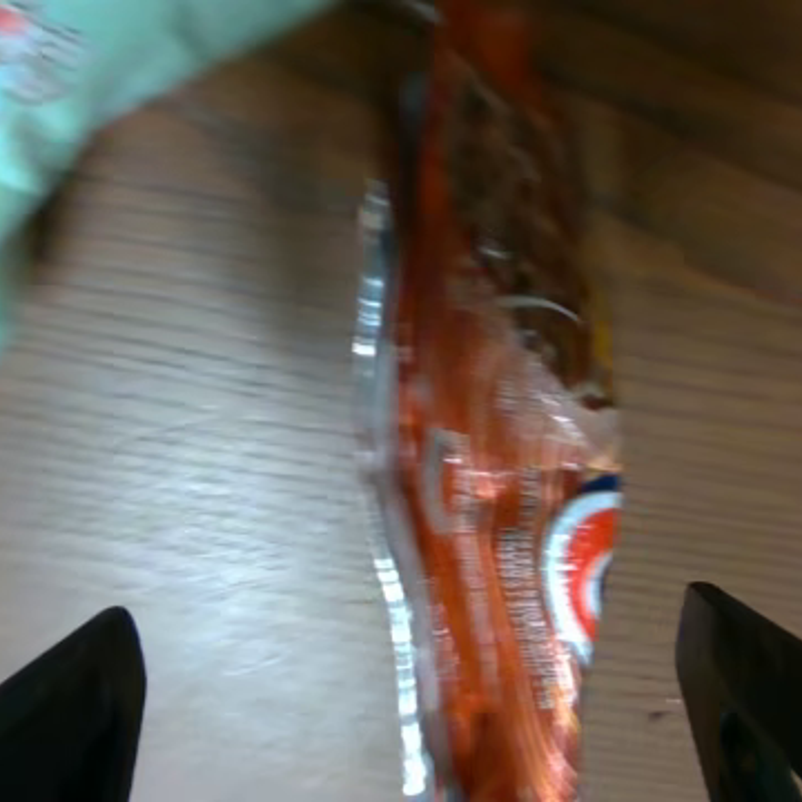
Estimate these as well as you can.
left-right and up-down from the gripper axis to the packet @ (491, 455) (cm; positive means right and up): +1.5, +1.6
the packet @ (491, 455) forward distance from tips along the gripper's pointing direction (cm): 2.7
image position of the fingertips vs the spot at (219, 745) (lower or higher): higher
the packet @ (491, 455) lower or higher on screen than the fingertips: higher
